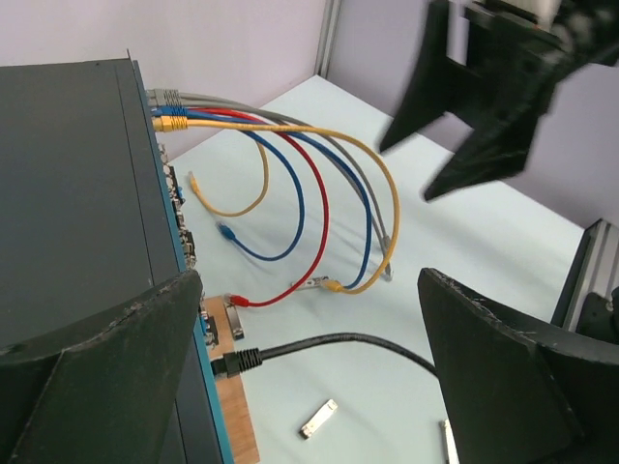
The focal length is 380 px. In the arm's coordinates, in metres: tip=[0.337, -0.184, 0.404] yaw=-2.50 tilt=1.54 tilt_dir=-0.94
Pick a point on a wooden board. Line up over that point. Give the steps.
Wooden board: at (230, 391)
Going straight down, the gripper lands at: (267, 436)
Gap right in the image ≈ -0.051 m
Gap up in the image ≈ 0.049 m
Image right, in the arm's axes = (cos(yaw), sin(yaw)) = (cos(-2.50), sin(-2.50)) = (-0.801, -0.598)
Image up, in the arm's axes = (-sin(yaw), cos(yaw)) = (0.598, -0.801)
Move = gap right × image right + gap up × image up = -0.051 × (-0.801, -0.598) + 0.049 × (0.598, -0.801) = (0.070, -0.009) m
Target = tip + move = (0.337, -0.184) + (0.070, -0.009) = (0.407, -0.193) m
Distance to move = √(0.070² + (-0.009)²) = 0.071 m
Lined up to begin with (within 0.02 m)? 0.071 ≥ 0.02, so no
